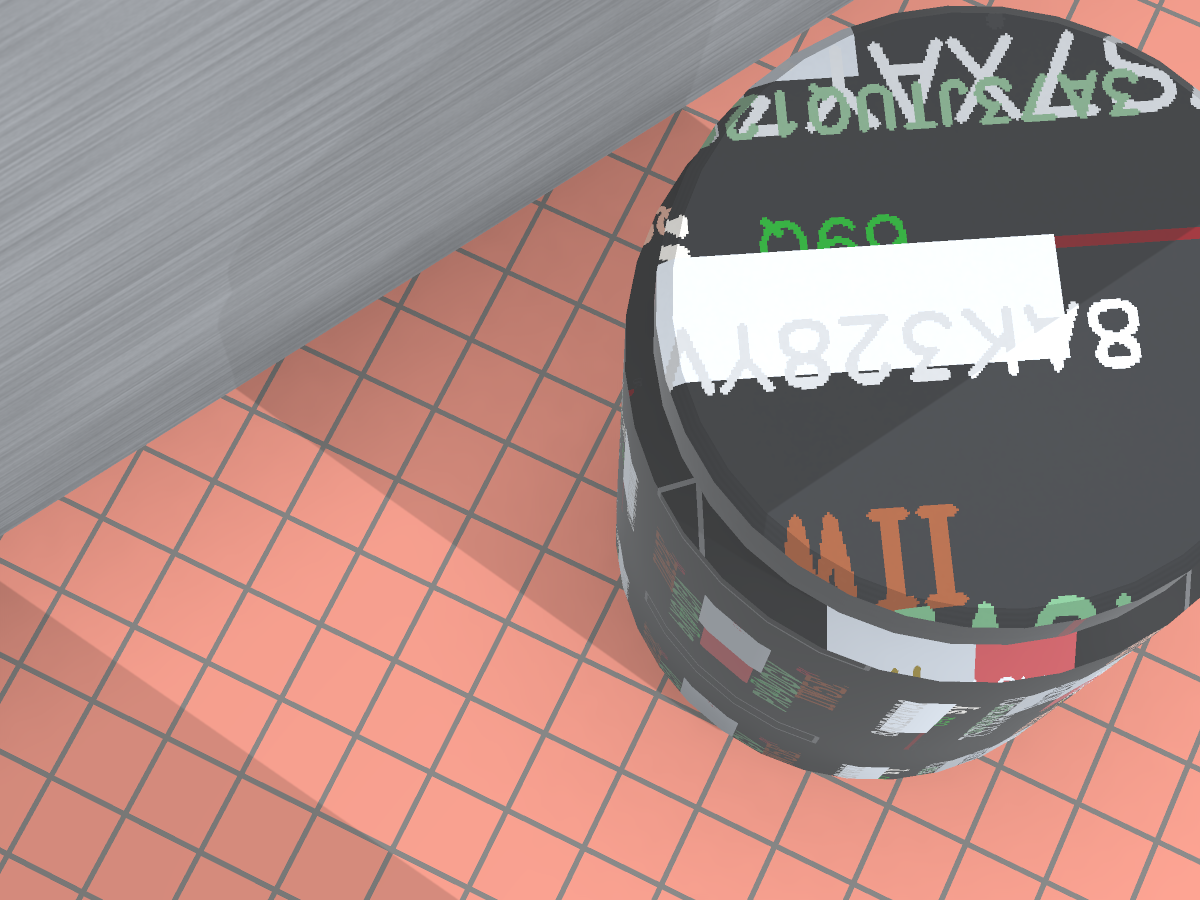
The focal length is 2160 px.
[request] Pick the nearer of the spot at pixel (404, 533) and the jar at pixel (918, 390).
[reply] The jar at pixel (918, 390)
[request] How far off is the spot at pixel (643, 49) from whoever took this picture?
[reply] 36.3 centimeters
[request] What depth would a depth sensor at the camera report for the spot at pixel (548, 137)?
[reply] 37.5 centimeters
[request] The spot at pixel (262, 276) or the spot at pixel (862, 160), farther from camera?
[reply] The spot at pixel (262, 276)
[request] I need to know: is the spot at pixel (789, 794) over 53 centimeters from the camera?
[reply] No
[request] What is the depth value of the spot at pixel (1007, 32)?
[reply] 27.9 centimeters
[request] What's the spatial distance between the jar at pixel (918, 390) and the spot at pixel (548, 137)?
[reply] 12.8 centimeters
